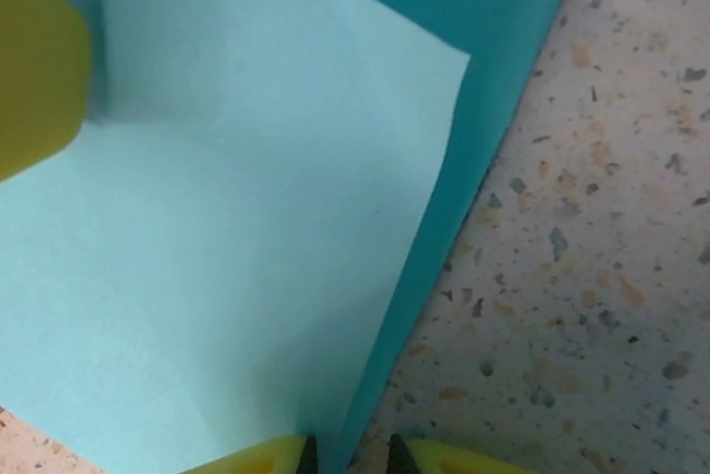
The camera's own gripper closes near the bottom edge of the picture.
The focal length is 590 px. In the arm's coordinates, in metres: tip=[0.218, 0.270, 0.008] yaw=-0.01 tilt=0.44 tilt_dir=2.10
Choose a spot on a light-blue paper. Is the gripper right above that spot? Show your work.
Light-blue paper: at (199, 286)
Spot straight below the gripper: (358, 461)
Error right in the picture ≈ -0.026 m
Error up in the picture ≈ 0.028 m
Picture right, in the arm's axes = (cos(yaw), sin(yaw)) = (cos(-0.01), sin(-0.01)) = (1.000, -0.010)
Picture up, in the arm's axes = (-sin(yaw), cos(yaw)) = (0.010, 1.000)
Move = error right × picture right + error up × picture up = -0.026 × (1.000, -0.010) + 0.028 × (0.010, 1.000) = (-0.026, 0.028) m
Target = tip + move = (0.218, 0.270) + (-0.026, 0.028) = (0.192, 0.298) m
Length of the move = √((-0.026)² + 0.028²) = 0.038 m
Lined up (within 0.02 m)? 0.038 ≥ 0.02, so no
